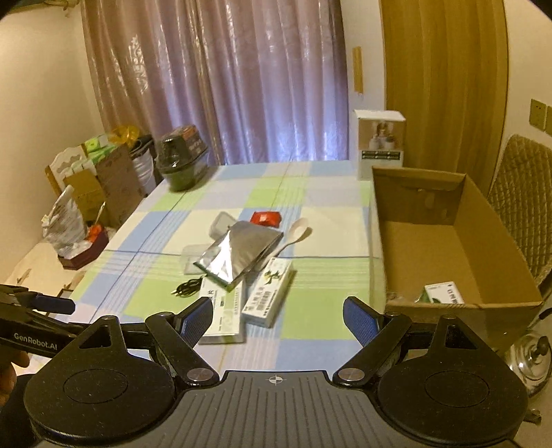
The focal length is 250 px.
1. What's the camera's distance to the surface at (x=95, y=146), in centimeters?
124.3 centimeters.
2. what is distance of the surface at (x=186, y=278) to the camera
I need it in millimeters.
473 millimeters.
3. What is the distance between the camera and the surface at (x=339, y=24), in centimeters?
108.3 centimeters.
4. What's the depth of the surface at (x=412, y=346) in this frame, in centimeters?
7.4 centimeters.
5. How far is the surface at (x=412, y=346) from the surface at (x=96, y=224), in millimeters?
1431 millimeters.
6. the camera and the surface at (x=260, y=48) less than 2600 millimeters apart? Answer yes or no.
Yes.
